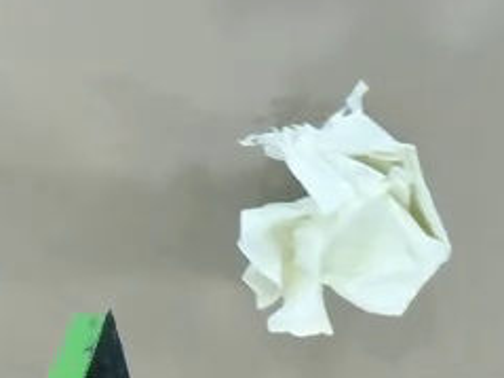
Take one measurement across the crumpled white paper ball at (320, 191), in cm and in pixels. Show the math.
True span: about 5.5 cm
Edges: (296, 124), (364, 309)
Span in pixels = sqrt((364 - 296)^2 + (309 - 124)^2) = 197 px
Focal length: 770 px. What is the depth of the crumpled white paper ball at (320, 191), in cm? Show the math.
Depth = focal length * true span / span in pixels = 770 * 5.5 / 197 = 21.5 cm
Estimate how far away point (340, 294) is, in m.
0.208
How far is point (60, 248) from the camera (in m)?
0.224
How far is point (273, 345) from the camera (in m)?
0.226
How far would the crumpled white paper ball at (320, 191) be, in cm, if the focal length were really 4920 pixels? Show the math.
Depth = focal length * true span / span in pixels = 4920 * 5.5 / 197 = 137.4 cm
